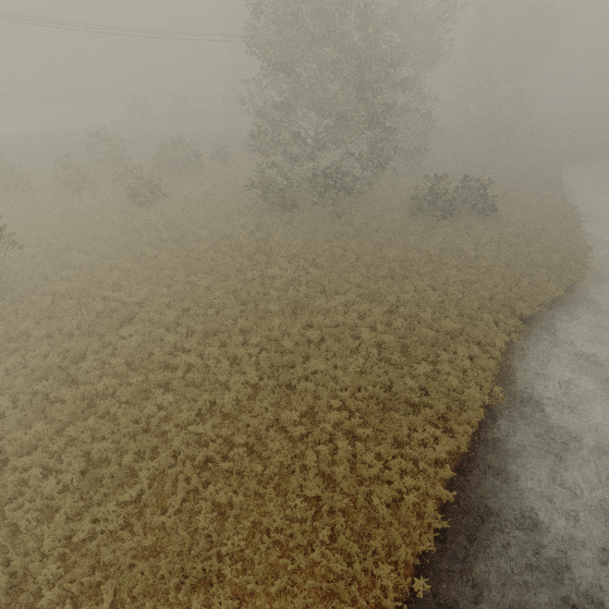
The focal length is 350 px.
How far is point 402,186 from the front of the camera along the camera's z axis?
3314 cm

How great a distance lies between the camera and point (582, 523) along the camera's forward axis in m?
10.7

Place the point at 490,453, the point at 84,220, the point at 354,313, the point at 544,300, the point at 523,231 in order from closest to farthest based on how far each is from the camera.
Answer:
the point at 490,453
the point at 354,313
the point at 544,300
the point at 84,220
the point at 523,231

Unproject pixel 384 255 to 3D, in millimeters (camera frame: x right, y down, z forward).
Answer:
(5319, -3270, 22918)

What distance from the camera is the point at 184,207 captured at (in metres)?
27.9

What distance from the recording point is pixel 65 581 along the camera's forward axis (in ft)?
29.8

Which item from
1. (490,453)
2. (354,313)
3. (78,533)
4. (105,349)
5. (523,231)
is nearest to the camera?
(78,533)

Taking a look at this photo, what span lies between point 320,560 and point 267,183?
24701 mm

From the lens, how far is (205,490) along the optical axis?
424 inches

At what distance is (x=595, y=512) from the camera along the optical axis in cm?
1099

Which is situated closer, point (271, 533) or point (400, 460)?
point (271, 533)

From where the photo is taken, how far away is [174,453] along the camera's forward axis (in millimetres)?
12067

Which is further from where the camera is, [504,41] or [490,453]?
[504,41]

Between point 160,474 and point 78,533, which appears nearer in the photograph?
point 78,533

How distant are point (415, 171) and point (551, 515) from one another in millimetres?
33342

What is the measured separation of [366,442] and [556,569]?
625cm

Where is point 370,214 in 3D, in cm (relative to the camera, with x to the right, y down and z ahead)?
(542, -733, 2793)

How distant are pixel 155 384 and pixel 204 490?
5117 mm

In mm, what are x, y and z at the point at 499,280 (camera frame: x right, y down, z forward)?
(11853, -1465, 20628)

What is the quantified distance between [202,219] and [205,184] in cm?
727

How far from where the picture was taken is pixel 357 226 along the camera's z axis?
25.8 meters
